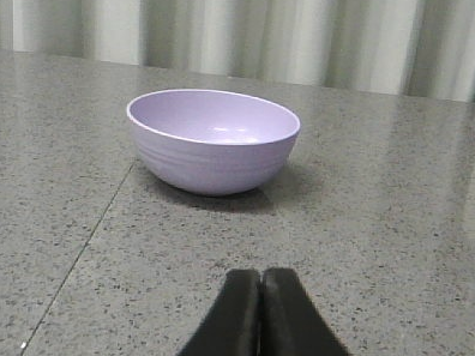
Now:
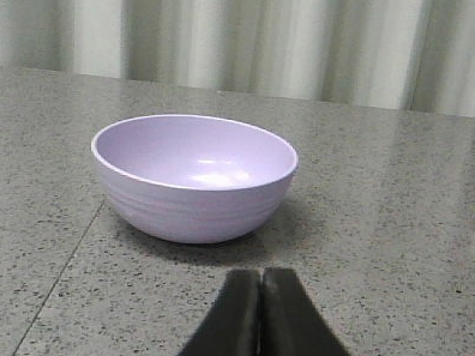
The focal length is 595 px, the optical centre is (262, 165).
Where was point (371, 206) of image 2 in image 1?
[365, 171]
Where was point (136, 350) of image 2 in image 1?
[168, 268]
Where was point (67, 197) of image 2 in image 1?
[102, 159]
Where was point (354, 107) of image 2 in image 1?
[354, 91]
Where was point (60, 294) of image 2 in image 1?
[104, 228]
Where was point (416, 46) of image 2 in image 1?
[411, 35]
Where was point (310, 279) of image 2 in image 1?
[310, 224]
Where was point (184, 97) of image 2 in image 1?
[198, 82]
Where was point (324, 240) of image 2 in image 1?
[323, 195]
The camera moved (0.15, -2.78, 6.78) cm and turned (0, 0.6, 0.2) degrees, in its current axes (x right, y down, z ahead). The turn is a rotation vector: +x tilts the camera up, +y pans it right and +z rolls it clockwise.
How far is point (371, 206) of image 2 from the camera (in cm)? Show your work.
Match in image 1: (365, 171)
Lens distortion: small
Corrected for the turn = (365, 171) rotated by (0, -0.6, -0.2) degrees = (359, 171)
Shift in y = 171 - 206 = -35 px
Pixels from centre = 171 - 165 = 6 px
Depth = (focal length * move down - pixels from centre * move ahead) / shift = (595 * (-2.78) - 6 * 6.78) / (-35) = (-1654.1 - 40.68) / (-35) = -1694.78 / (-35) = 48.4 cm
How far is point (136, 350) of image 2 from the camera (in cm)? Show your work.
Match in image 1: (168, 268)
Lens distortion: small
Corrected for the turn = (168, 268) rotated by (0, -0.6, -0.2) degrees = (162, 269)
Shift in y = 269 - 350 = -81 px
Pixels from centre = 269 - 165 = 104 px
Depth = (focal length * move down - pixels from centre * move ahead) / shift = (595 * (-2.78) - 104 * 6.78) / (-81) = (-1654.1 - 705.12) / (-81) = -2359.22 / (-81) = 29.1 cm
